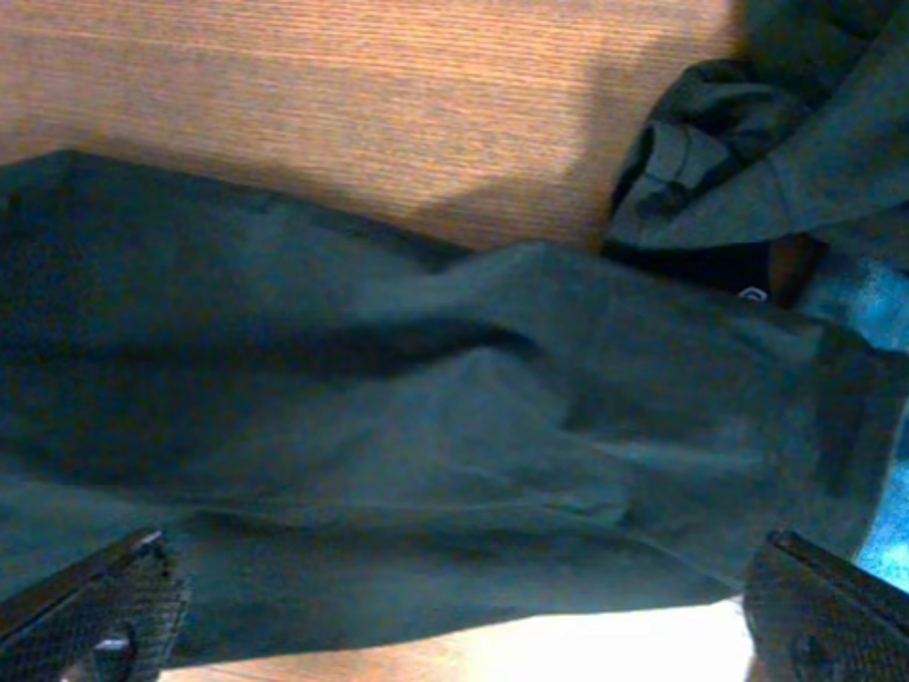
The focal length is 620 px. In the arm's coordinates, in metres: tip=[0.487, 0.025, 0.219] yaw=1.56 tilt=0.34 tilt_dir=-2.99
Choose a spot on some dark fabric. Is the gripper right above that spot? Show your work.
Dark fabric: at (440, 438)
Spot straight below the gripper: (489, 371)
Offset right in the image ≈ -0.027 m
Offset up in the image ≈ -0.037 m
Image right, in the arm's axes = (cos(yaw), sin(yaw)) = (cos(1.56), sin(1.56)) = (0.011, 1.000)
Image up, in the arm's axes = (-sin(yaw), cos(yaw)) = (-1.000, 0.011)
Move = offset right * image right + offset up * image up = -0.027 * (0.011, 1.000) + (-0.037) * (-1.000, 0.011) = (0.037, -0.027) m
Goal = tip + move = (0.487, 0.025) + (0.037, -0.027) = (0.524, -0.002) m
Distance to move = sqrt(0.037^2 + (-0.027)^2) = 0.046 m
Lined up (within 0.02 m)? 0.046 >= 0.02, so no
